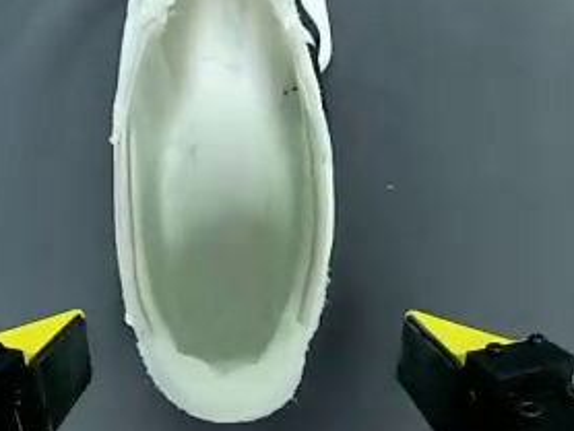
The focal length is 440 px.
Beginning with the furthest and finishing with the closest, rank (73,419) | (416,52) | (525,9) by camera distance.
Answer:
(525,9), (416,52), (73,419)

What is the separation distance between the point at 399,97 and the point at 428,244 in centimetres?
8.9

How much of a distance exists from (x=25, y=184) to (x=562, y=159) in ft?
1.158

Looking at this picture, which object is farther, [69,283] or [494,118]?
[494,118]

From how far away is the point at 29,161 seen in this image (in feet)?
0.686

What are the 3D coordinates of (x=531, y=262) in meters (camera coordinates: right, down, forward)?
(0.166, 0.037, 0.263)

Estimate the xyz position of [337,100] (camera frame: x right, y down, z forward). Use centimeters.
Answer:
(3.0, -6.6, 24.4)

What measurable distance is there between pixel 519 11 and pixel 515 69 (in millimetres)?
55

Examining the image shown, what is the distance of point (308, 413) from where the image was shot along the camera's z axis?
231 mm

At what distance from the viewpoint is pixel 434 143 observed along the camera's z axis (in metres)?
0.253

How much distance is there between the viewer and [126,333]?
0.215 meters

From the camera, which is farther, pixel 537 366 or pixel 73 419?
pixel 73 419

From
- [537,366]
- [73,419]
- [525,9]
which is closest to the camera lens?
[537,366]

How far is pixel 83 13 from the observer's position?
0.717 feet

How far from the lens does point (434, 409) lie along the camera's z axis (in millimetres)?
91

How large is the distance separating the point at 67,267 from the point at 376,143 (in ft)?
0.609

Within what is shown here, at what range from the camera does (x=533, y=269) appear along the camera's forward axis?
26.3 centimetres

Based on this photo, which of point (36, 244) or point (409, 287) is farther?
point (409, 287)

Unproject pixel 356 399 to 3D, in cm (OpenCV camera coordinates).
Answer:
(4.1, 10.7, 23.6)

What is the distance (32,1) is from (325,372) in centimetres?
28.3

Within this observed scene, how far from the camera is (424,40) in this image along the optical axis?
258 millimetres

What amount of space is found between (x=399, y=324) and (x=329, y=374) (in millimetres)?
49

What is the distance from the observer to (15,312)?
0.667 ft
